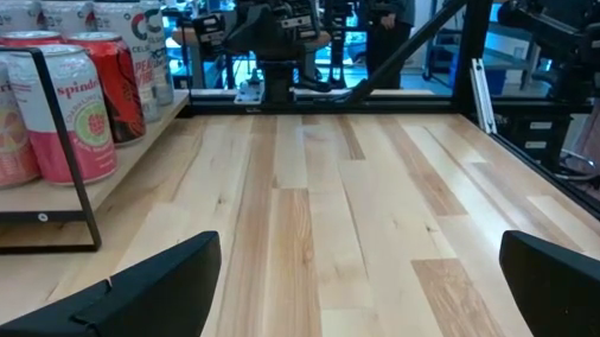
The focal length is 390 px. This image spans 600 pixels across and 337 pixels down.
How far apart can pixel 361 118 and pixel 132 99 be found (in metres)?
0.401

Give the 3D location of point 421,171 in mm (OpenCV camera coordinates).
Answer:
(166, 4, 514)

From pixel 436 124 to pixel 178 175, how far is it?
0.453m

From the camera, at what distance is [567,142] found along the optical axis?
93.9 cm

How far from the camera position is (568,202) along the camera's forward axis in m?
0.436

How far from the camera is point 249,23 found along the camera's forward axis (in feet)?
1.601

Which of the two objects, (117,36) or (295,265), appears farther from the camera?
(117,36)

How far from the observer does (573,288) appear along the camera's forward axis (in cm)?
7.5

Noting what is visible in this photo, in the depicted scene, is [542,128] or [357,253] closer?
[357,253]

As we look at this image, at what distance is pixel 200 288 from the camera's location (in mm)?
94

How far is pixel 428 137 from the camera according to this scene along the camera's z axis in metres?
0.632

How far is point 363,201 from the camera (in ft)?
1.448

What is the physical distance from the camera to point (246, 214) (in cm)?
41.6

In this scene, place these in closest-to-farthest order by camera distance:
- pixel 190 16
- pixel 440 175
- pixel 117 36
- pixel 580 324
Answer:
pixel 580 324
pixel 117 36
pixel 440 175
pixel 190 16

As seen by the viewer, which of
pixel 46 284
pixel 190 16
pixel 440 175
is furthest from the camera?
pixel 190 16

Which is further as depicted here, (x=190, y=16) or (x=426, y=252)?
(x=190, y=16)

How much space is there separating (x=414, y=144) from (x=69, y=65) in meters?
0.466

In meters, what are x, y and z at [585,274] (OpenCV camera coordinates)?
(0.057, 0.021, 0.072)

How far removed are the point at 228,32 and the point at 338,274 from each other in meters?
0.357

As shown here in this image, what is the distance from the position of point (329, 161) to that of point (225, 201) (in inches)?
6.50

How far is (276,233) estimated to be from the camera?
378mm

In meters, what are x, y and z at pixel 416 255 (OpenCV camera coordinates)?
(0.108, 0.081, 0.348)

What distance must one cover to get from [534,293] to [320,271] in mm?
247
